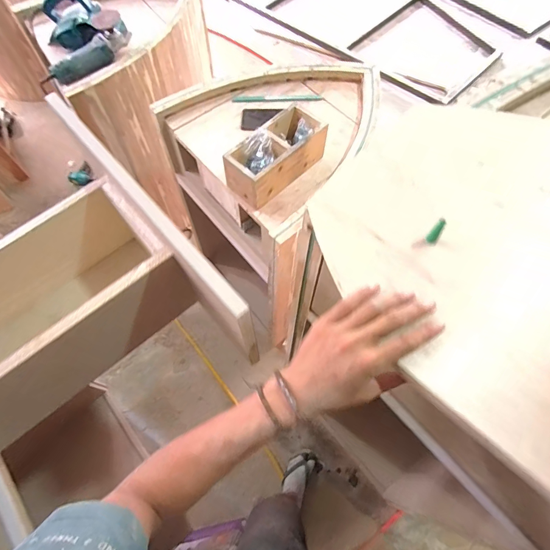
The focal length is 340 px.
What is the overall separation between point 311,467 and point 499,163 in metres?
1.26

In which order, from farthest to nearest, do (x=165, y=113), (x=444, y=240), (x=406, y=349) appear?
(x=165, y=113), (x=444, y=240), (x=406, y=349)

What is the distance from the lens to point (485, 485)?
1.690ft

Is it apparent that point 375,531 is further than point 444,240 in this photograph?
Yes

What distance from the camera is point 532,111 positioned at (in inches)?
23.91

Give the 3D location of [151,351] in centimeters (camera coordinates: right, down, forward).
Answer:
(-63.0, 38.9, 166.6)

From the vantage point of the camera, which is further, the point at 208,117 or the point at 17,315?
the point at 208,117

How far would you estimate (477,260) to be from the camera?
406 millimetres

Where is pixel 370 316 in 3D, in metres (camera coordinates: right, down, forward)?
(0.093, 0.043, 0.345)

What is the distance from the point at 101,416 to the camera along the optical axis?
1.48m

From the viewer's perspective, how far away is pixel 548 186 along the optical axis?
0.45 meters

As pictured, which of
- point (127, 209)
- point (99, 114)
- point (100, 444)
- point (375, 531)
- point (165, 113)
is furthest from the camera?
point (100, 444)

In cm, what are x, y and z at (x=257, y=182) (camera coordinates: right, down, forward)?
(-4.4, -21.3, 81.7)

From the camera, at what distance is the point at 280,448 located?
1.44 metres

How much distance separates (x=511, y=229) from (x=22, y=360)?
2.019ft

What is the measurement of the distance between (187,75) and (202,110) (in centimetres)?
51.0

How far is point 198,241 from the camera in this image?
6.099ft

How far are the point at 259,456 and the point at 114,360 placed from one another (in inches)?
44.30

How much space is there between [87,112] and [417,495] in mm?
1667

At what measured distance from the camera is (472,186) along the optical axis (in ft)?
1.47

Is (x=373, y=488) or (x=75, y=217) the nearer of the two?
(x=75, y=217)

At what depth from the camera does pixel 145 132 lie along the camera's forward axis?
134.9cm

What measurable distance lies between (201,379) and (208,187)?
89.5cm
